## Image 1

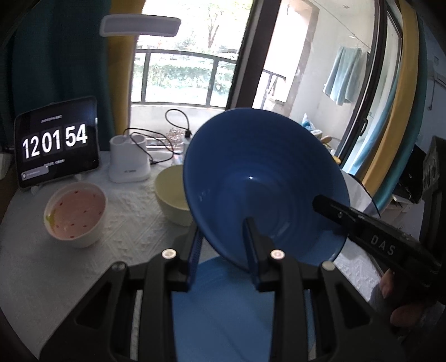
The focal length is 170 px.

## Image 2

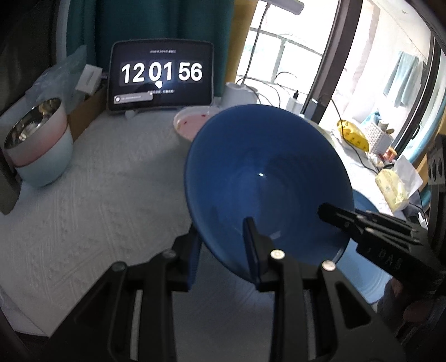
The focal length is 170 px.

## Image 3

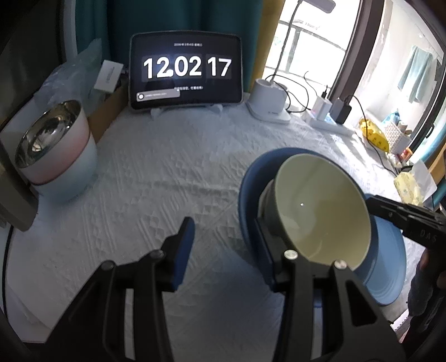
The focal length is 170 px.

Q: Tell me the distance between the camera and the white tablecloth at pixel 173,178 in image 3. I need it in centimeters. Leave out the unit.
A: 22.7
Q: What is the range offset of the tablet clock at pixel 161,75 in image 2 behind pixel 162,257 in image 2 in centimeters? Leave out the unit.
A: 23.8
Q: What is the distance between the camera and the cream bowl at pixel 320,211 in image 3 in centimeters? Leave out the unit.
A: 16.5
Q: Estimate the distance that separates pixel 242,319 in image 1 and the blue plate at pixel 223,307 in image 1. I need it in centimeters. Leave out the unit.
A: 3.3
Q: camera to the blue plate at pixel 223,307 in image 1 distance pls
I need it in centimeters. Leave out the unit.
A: 18.1
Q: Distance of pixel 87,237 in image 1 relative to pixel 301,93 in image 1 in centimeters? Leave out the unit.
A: 254.3
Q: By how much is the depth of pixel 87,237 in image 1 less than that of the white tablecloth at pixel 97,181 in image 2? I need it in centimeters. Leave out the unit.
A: 2.9
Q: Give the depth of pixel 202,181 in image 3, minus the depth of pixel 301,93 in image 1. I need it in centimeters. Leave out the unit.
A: -172.0
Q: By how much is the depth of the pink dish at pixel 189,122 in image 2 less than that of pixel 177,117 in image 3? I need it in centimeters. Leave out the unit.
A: 4.3
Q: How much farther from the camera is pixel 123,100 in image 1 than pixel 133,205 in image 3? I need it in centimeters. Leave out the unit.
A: 13.3
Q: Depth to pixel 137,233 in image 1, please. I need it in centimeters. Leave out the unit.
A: 24.8
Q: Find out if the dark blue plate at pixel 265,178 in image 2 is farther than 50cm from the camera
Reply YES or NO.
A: NO
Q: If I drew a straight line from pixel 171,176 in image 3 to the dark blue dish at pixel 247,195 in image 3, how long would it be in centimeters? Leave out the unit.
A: 13.0
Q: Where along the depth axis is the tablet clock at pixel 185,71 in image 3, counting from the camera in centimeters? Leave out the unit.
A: 29.4
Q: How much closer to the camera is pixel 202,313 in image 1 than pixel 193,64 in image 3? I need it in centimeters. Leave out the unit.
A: 12.6
